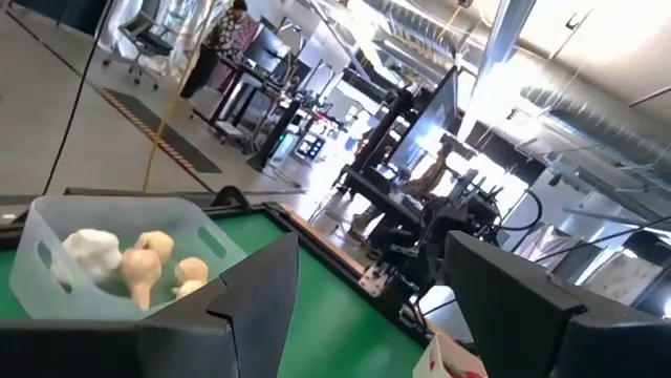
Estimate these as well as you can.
[request] Give the lateral move that would center the gripper on the small white garlic-like bulb at (154, 240). A rough figure will do. Answer in a sentence.
[reply] Measured sideways from the fingers, the position of the small white garlic-like bulb at (154, 240) is 236 mm to the left.
[request] How much does the wrist need to advance for the fingertips to be even with the small white garlic-like bulb at (154, 240)? A rough figure will do. Answer in a sentence.
[reply] Measured along the approach axis, the fingertips are short of the small white garlic-like bulb at (154, 240) by 271 mm.
